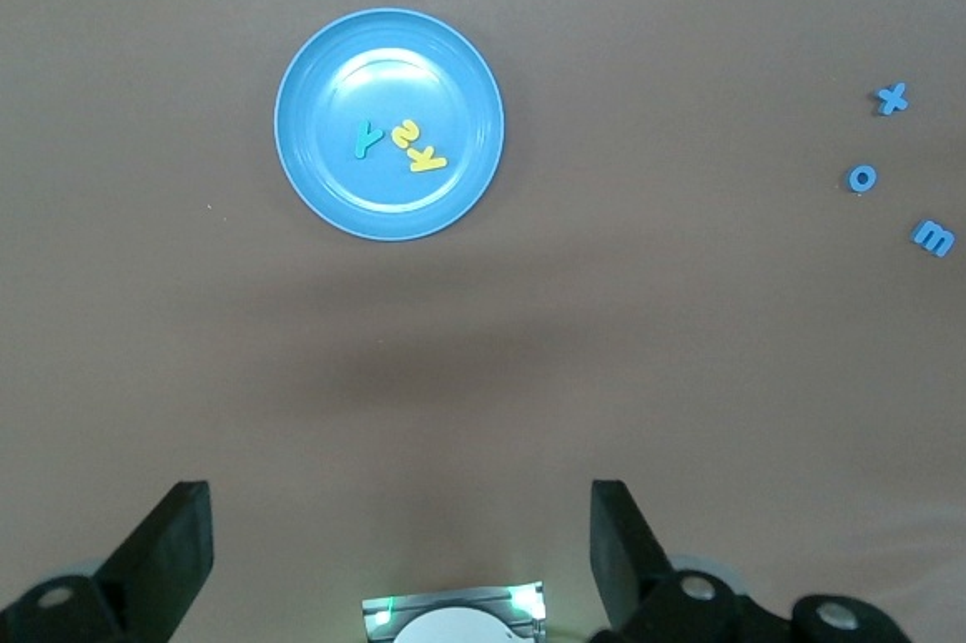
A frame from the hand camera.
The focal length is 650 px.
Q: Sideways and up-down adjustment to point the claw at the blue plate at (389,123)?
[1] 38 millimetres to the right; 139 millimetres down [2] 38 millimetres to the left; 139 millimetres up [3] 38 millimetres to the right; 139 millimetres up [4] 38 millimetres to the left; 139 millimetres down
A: 2
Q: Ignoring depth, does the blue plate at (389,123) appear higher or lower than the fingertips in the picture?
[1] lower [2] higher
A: 2
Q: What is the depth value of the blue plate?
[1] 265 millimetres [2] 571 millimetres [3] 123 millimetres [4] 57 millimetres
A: 2
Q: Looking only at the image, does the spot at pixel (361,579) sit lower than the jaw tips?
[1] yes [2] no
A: 1
